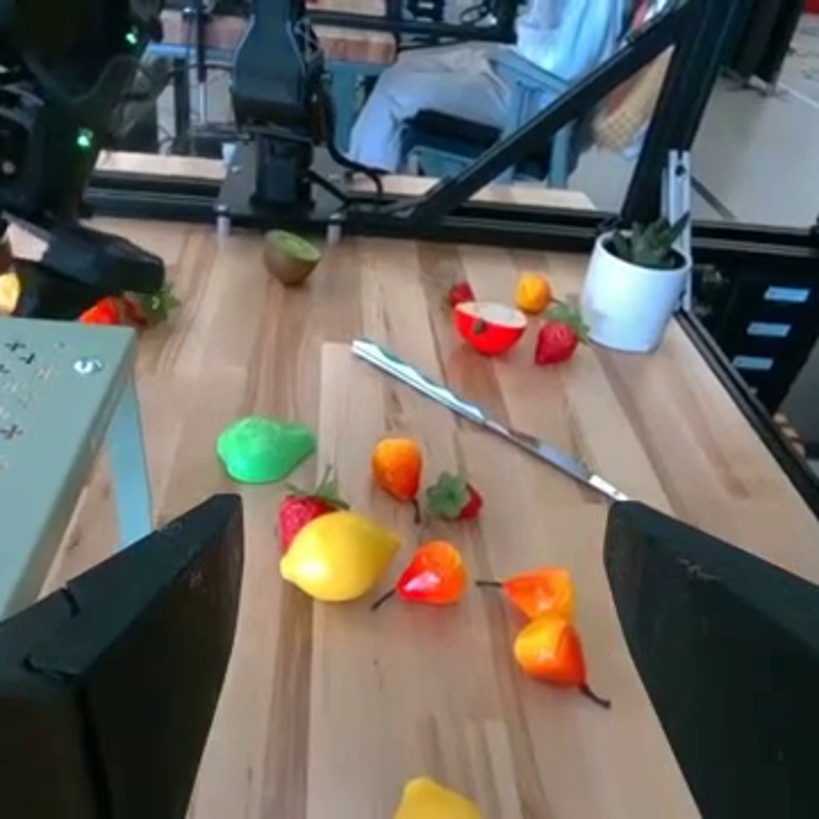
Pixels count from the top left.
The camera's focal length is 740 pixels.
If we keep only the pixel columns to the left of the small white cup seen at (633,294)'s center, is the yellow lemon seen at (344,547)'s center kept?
yes
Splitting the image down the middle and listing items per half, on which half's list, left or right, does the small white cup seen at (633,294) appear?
right
